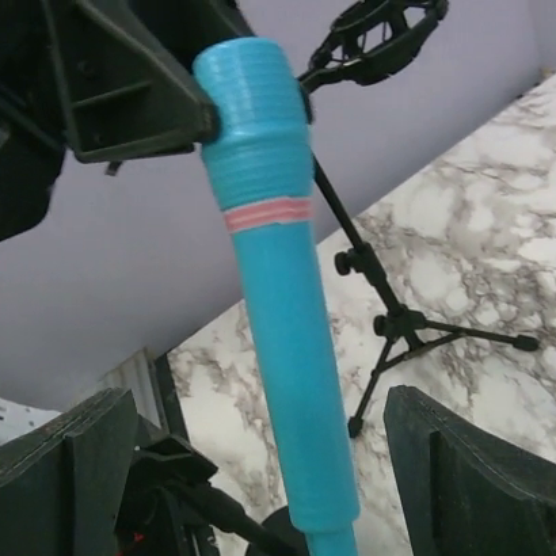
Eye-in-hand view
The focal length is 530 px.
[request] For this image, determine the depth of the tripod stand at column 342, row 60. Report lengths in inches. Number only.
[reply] 14.3
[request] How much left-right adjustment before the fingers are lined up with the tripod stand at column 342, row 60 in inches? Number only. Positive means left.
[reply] -2.0
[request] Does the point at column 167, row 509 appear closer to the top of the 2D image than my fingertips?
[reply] no
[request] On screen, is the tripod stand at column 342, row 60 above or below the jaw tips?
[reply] above
